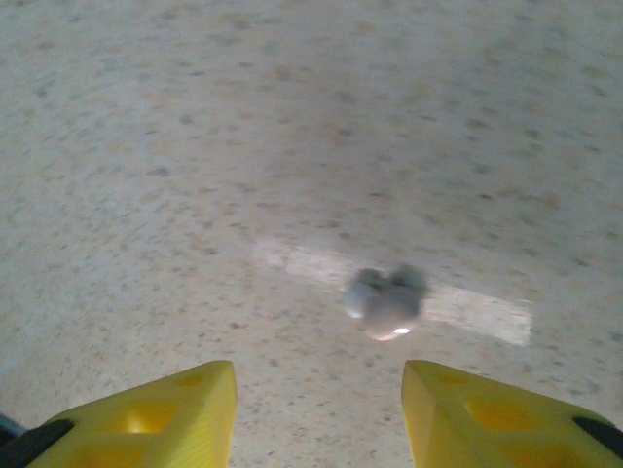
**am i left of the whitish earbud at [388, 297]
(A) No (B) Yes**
B

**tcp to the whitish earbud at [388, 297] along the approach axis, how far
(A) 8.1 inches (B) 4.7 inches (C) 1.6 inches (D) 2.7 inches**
C

